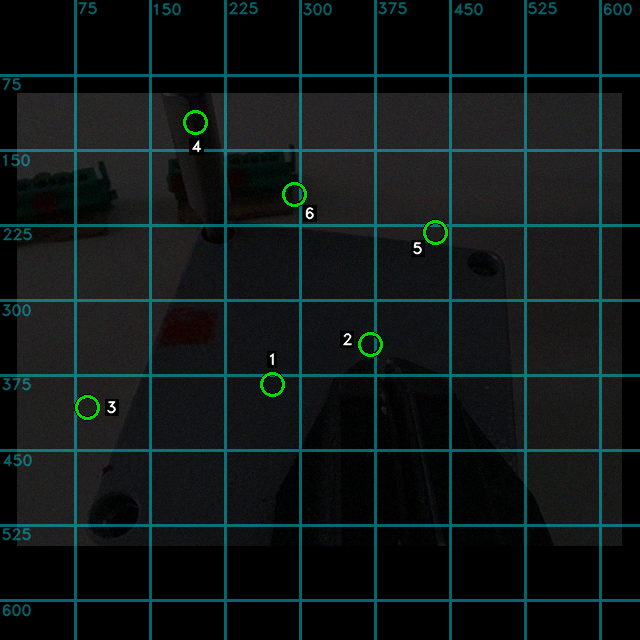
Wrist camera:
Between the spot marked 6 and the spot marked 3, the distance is 4.7 inches.
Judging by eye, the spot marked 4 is 4.3 inches from the camera.
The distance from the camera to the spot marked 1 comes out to 4.1 inches.
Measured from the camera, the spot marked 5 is 8.6 inches away.
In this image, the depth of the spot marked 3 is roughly 6.7 inches.
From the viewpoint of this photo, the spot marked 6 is 9.1 inches away.
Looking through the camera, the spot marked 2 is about 4.4 inches away.
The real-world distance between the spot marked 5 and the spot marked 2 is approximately 4.8 inches.
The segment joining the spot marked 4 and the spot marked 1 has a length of 2.1 inches.
